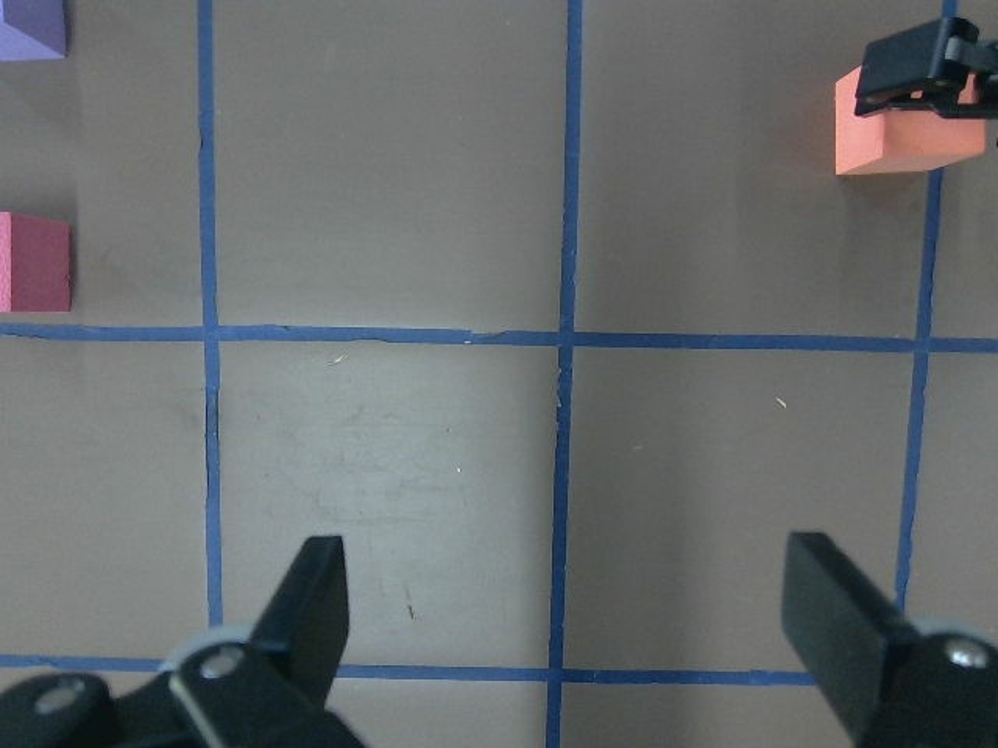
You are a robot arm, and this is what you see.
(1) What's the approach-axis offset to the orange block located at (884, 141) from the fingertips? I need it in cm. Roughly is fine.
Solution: approximately 29 cm
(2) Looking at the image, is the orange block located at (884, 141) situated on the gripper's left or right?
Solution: right
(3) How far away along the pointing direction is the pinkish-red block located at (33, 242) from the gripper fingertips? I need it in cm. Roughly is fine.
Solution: approximately 31 cm
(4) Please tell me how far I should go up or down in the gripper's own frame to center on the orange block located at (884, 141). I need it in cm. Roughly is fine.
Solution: 11 cm up
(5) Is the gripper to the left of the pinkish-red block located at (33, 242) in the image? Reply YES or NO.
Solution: NO
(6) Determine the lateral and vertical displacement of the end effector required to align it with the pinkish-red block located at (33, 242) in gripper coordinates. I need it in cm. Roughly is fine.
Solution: 32 cm left; 6 cm up
